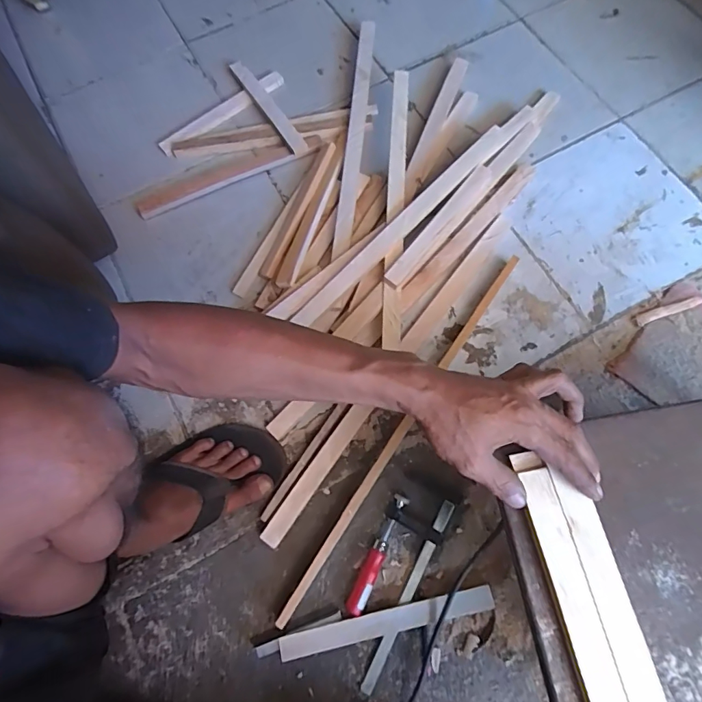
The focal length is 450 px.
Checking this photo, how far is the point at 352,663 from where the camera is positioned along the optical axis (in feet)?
1.781

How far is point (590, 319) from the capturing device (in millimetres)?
673

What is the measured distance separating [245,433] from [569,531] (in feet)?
1.363

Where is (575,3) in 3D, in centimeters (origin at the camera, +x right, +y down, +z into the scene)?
(44.7, -69.2, 89.1)

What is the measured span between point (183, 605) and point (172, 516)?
0.419 ft

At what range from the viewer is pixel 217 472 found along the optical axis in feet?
1.927

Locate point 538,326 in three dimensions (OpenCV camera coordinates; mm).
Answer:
(281, -36, 670)

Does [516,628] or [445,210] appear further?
[445,210]

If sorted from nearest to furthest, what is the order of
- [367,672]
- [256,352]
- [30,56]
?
[256,352], [367,672], [30,56]

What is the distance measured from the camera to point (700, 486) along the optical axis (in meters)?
0.372

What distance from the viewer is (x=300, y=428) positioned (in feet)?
2.082

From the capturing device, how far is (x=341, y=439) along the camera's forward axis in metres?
0.613

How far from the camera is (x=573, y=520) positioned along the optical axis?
356 mm

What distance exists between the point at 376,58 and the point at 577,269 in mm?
529

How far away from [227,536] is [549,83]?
93.1 centimetres

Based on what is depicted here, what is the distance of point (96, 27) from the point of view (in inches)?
36.11

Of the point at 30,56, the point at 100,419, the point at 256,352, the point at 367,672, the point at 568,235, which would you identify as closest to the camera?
the point at 100,419

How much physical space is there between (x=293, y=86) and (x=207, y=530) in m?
0.782

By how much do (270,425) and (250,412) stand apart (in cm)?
4.2

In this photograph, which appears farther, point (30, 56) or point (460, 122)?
point (30, 56)

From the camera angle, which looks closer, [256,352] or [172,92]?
[256,352]

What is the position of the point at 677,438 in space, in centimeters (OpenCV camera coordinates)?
(28.0, 7.5, 38.4)

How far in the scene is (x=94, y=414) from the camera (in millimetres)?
238
